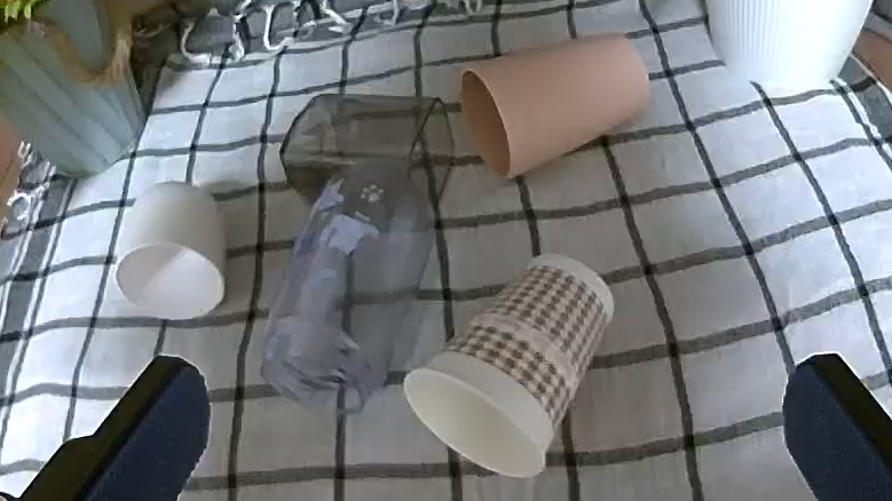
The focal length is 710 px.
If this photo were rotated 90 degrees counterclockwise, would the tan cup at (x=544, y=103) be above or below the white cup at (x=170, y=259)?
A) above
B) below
A)
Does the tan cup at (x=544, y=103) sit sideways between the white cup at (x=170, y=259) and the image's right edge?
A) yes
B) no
A)
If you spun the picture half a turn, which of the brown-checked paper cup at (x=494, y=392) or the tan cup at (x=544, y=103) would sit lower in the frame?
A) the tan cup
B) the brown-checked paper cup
A)
